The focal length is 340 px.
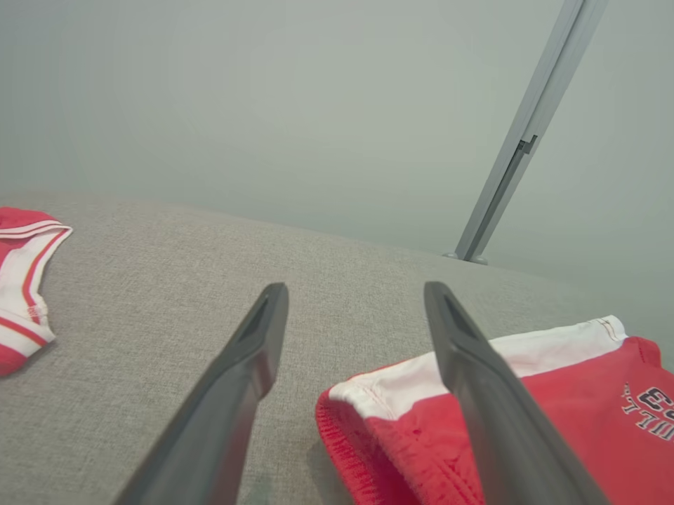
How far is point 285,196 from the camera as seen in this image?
0.680 metres

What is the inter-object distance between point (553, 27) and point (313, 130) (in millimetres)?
424

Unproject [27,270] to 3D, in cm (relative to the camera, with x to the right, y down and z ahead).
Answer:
(-20.7, 1.2, 23.9)

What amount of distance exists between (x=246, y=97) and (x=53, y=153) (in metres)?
0.373

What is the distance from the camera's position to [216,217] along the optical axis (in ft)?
1.289

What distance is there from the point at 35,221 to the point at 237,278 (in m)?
0.176

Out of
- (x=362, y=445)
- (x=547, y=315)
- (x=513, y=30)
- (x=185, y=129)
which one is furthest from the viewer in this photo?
(x=185, y=129)

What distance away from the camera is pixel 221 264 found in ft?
0.976

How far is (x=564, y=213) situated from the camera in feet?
2.255

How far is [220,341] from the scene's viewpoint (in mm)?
220

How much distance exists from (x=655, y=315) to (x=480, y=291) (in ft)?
0.844

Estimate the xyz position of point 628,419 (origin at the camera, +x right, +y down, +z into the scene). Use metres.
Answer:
(0.190, 0.109, 0.201)

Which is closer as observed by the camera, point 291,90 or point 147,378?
point 147,378

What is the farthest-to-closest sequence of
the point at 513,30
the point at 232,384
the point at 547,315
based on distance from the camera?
the point at 513,30
the point at 547,315
the point at 232,384

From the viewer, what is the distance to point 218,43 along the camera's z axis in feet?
1.836

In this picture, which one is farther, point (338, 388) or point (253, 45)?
point (253, 45)

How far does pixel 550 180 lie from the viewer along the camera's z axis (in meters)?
0.656

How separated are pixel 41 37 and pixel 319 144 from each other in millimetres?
460

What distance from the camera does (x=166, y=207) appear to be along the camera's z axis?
0.390m

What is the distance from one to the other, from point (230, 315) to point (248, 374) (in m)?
0.176

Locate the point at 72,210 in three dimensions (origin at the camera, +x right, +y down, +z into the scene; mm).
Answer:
(-254, -41, 347)

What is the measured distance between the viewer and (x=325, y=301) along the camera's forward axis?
0.908ft
